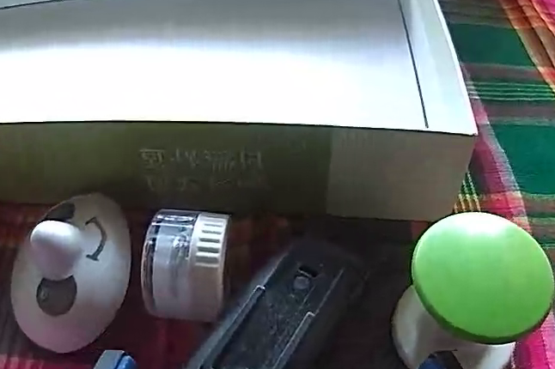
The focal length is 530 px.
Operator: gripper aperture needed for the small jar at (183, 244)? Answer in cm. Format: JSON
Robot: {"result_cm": 1.9}
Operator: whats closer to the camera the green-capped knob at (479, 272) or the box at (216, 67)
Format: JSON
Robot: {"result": "green-capped knob"}
